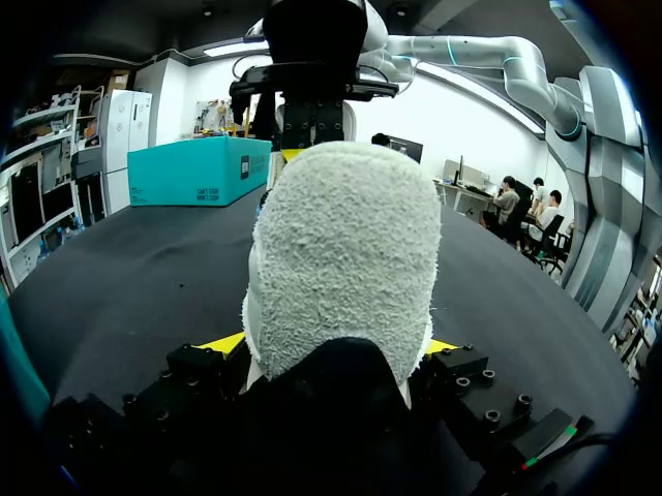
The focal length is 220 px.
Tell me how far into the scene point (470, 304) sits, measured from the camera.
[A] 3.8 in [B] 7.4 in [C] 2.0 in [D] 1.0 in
B

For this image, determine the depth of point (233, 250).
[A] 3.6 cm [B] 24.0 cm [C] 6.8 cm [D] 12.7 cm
B

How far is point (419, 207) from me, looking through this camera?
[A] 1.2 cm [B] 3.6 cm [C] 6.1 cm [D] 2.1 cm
C

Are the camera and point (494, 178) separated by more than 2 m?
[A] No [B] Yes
B

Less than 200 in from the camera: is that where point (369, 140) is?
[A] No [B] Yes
B

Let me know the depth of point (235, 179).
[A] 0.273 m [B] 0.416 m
B

